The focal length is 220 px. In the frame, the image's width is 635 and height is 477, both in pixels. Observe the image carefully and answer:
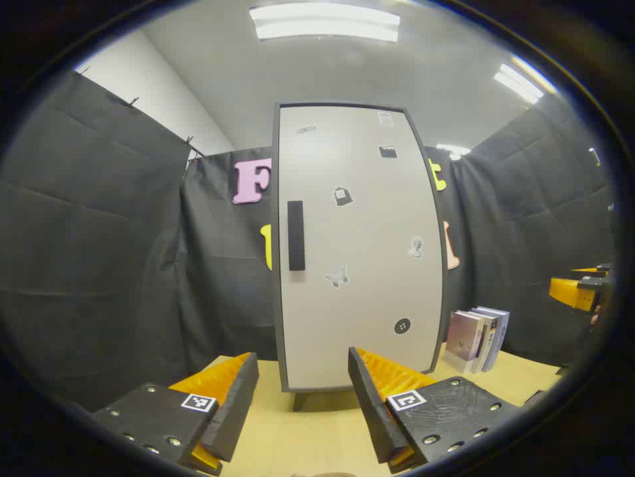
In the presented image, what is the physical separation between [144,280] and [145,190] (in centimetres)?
54.2

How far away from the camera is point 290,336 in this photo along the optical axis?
40.4 centimetres

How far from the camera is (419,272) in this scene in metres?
0.42

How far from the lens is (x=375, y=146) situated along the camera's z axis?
476 mm

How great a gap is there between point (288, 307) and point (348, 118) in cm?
55.9

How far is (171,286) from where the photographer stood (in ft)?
3.04

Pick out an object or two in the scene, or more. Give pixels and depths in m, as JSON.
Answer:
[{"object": "black vertical bar handle", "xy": [296, 235], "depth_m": 0.426}]

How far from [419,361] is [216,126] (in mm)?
3303

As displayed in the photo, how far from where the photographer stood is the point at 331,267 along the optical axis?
43.1 centimetres

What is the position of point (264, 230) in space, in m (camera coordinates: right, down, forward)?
(-0.291, -0.049, 1.148)

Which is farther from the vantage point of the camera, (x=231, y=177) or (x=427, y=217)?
(x=231, y=177)

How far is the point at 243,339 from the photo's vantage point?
0.94 meters

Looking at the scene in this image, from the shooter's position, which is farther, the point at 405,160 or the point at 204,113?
the point at 204,113

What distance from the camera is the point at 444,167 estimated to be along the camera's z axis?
1.24 m

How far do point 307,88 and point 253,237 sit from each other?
2.18 meters

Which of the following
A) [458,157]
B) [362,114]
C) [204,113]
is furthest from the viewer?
[204,113]

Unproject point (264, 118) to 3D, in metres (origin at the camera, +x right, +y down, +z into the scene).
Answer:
(-0.691, -1.909, 2.465)

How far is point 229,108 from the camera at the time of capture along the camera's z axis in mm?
2113
